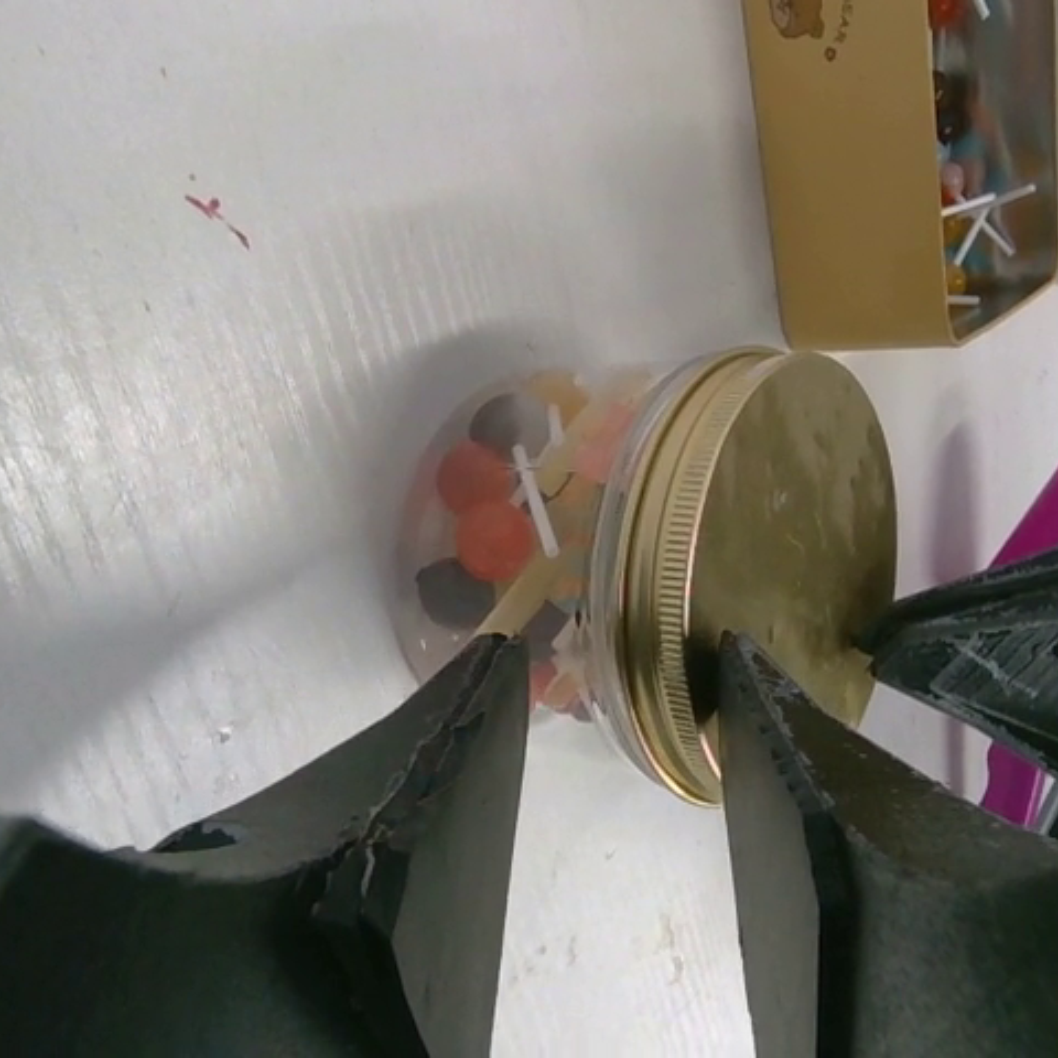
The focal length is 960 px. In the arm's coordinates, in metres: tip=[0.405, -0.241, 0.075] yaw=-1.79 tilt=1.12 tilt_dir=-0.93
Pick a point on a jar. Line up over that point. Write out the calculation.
Jar: at (651, 505)
Going straight down, the gripper lands at: (602, 652)
Error right in the picture ≈ -0.002 m
Error up in the picture ≈ 0.024 m
Picture right, in the arm's axes = (cos(yaw), sin(yaw)) = (cos(-1.79), sin(-1.79)) = (-0.217, -0.976)
Picture up, in the arm's axes = (-sin(yaw), cos(yaw)) = (0.976, -0.217)
Move = error right × picture right + error up × picture up = -0.002 × (-0.217, -0.976) + 0.024 × (0.976, -0.217) = (0.024, -0.003) m
Target = tip + move = (0.405, -0.241) + (0.024, -0.003) = (0.429, -0.244) m
Distance to move = √(0.024² + (-0.003)²) = 0.024 m
Already lined up (within 0.02 m)? 0.024 ≥ 0.02, so no
